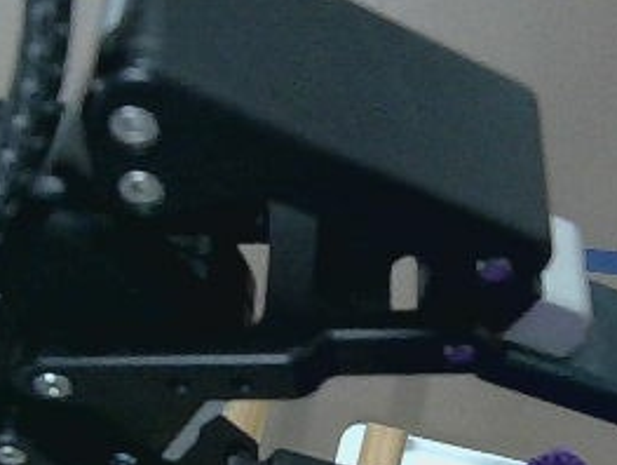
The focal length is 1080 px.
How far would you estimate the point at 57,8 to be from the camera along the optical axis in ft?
0.44

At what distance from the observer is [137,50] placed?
0.436 ft

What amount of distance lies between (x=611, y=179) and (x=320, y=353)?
1.102 ft

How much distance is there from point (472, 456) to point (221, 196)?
34.5cm

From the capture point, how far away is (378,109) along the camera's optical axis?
0.489 feet

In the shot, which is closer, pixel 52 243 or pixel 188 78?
pixel 188 78

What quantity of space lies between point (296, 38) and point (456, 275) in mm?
40

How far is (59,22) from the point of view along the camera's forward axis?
13.6 cm

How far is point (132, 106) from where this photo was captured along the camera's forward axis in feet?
0.44

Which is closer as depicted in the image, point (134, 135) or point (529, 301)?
point (134, 135)

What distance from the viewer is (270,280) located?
0.516 ft

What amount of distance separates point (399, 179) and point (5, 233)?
0.06 m

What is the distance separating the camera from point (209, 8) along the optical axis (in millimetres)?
141

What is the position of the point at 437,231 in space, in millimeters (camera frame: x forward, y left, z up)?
(151, -18, 0)

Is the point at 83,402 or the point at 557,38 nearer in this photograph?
the point at 83,402

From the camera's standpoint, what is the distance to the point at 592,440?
17.30 inches

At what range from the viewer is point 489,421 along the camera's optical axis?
469mm

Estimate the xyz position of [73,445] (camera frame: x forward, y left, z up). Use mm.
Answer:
(181, 40, -36)

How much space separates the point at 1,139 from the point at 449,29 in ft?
1.39

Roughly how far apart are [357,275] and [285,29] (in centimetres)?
3.6

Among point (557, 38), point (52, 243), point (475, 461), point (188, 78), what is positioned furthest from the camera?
point (557, 38)

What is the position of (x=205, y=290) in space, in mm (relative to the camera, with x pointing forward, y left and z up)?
(165, 16, -9)

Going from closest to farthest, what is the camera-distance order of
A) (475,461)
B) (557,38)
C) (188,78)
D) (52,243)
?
(188,78) → (52,243) → (475,461) → (557,38)
